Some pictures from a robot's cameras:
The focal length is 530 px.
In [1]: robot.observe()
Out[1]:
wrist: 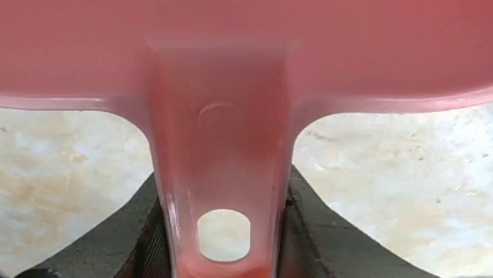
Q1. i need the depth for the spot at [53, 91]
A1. 89 mm

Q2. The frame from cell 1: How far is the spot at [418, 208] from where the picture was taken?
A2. 213 mm

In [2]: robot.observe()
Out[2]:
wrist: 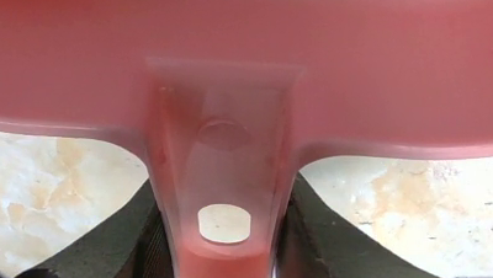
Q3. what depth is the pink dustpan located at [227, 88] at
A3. 94 mm

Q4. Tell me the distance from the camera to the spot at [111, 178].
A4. 169 mm

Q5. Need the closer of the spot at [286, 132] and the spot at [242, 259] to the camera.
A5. The spot at [286, 132]

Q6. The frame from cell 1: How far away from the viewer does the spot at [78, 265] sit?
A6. 80 mm

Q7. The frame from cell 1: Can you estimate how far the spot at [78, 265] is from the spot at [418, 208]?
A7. 162 mm

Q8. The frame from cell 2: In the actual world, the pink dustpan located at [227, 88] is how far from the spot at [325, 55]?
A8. 18 mm

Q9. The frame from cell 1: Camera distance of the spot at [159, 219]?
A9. 105 mm

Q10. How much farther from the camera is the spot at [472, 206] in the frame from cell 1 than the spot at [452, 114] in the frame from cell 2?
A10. 122 mm

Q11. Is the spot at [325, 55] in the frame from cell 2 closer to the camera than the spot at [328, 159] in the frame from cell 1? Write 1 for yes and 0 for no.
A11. 1

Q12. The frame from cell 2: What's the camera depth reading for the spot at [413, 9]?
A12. 97 mm

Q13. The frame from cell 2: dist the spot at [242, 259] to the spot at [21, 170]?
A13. 93 mm

